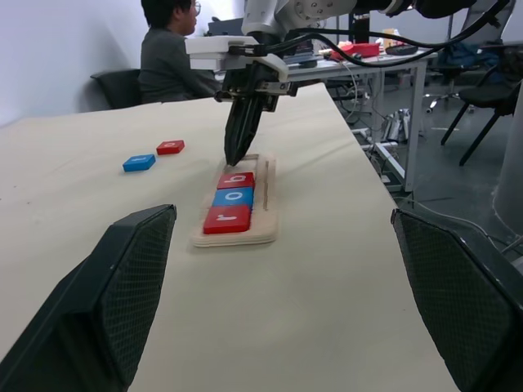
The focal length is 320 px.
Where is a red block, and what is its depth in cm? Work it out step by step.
Pixel: (171, 148)
Edge pixels: (156, 149), (183, 145)
Size in the image = sqrt((183 - 156)^2 + (149 - 145)^2) = 27 px
True size: about 3.7 cm
Distance = focal length * true size / size in the image = 320 * 3.7 / 27 = 43.9 cm
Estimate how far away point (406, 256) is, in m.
0.093
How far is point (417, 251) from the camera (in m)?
0.085
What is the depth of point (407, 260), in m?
0.092
